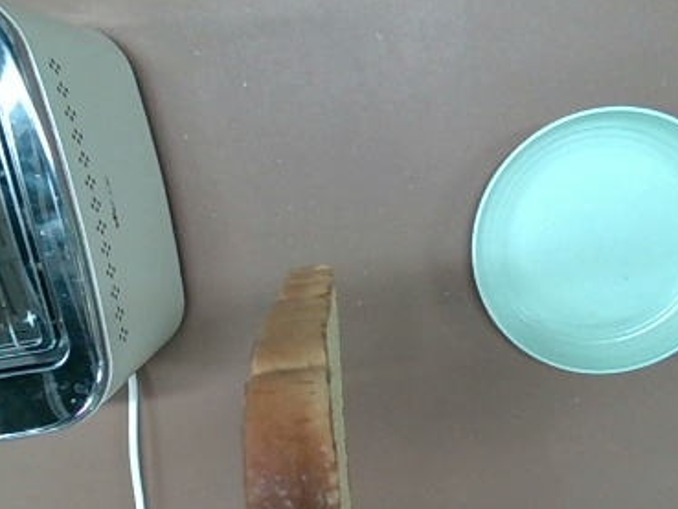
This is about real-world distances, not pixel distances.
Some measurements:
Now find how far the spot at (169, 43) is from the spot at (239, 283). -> 18.9 cm
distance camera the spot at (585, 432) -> 57.4 cm
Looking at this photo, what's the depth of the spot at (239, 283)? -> 57.1 cm
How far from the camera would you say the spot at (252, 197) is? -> 55.8 cm
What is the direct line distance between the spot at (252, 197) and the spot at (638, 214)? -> 29.3 cm
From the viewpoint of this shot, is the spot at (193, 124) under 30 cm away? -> no
